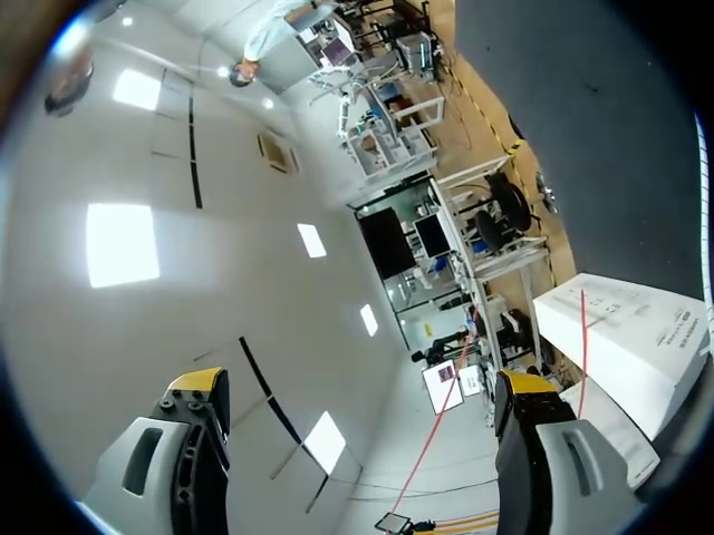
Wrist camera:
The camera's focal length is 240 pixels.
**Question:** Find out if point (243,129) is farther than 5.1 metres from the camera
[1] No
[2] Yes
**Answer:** 1

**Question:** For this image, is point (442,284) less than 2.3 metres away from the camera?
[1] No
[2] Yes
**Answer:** 1

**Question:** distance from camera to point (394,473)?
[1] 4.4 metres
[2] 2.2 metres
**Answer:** 2

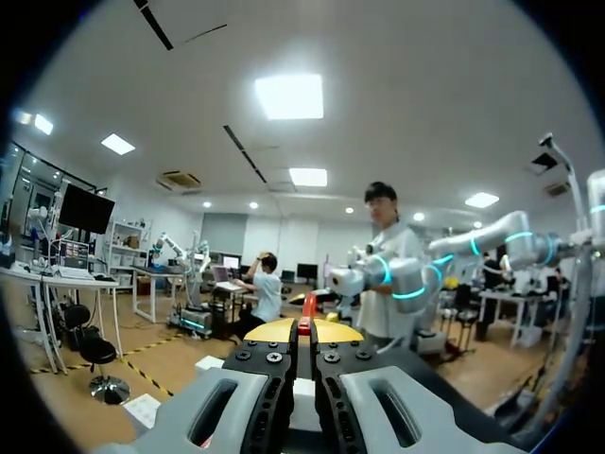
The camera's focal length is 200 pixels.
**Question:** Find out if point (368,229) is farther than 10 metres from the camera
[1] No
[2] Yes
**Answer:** 1

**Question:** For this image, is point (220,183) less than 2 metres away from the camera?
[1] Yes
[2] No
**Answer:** 2

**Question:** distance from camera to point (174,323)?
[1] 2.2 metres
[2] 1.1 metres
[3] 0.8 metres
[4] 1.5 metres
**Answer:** 1

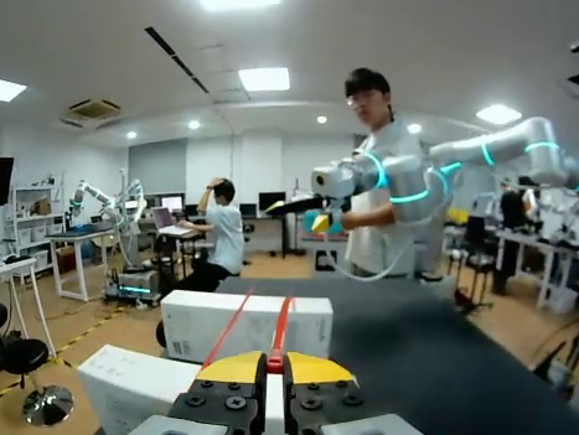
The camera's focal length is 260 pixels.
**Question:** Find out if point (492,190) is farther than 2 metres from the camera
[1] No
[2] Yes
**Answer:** 2

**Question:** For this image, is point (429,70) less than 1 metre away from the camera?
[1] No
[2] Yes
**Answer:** 1

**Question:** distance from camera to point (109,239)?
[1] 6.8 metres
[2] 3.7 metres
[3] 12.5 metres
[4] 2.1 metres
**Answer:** 2

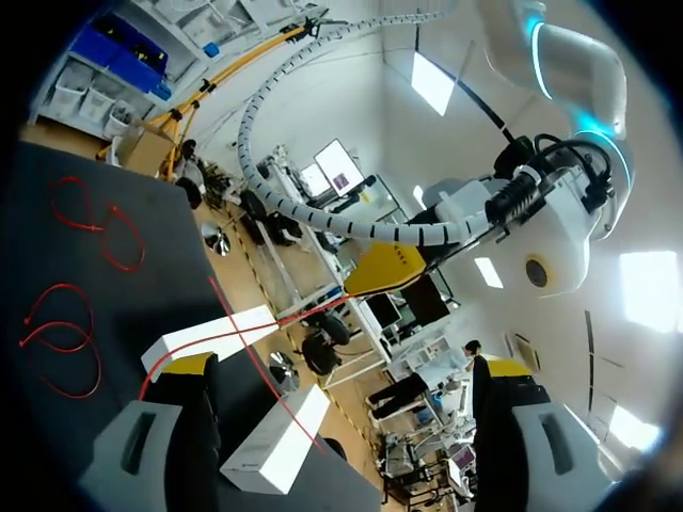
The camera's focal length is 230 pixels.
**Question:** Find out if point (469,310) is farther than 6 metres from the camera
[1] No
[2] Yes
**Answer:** 1

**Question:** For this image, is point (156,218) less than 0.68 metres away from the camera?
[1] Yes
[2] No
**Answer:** 1

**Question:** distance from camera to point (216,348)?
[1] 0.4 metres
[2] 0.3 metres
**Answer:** 2

